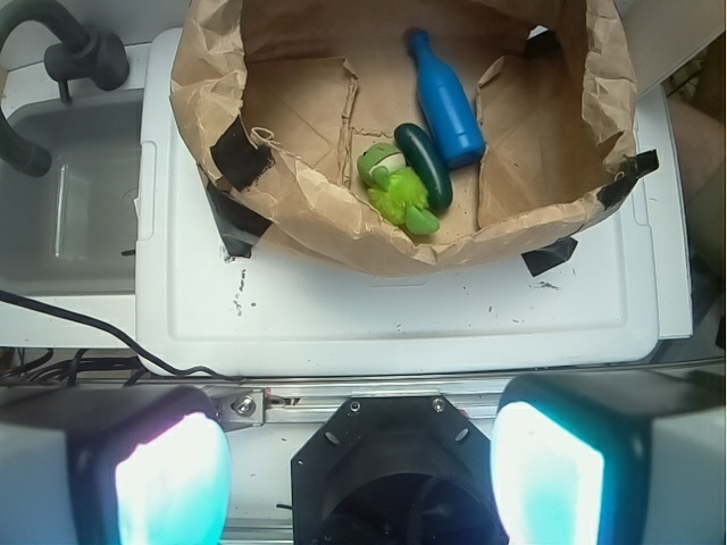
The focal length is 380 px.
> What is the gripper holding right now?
The gripper isn't holding anything.
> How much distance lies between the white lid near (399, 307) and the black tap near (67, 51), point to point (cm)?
33.7
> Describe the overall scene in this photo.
An open brown paper bag with black tape on it sits on a white surface, holding a blue bottle-shaped object, a dark green elongated object and a fuzzy green toy. A grey sink with a dark tap is on the left. Parts of the gripper, with brightly lit pads, show along the bottom.
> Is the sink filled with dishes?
No, there are no dishes in the sink.
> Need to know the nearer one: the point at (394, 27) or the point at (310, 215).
point at (310, 215)
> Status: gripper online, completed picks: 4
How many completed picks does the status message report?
The status message reports 4 completed picks.
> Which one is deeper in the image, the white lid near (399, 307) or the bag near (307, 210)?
white lid
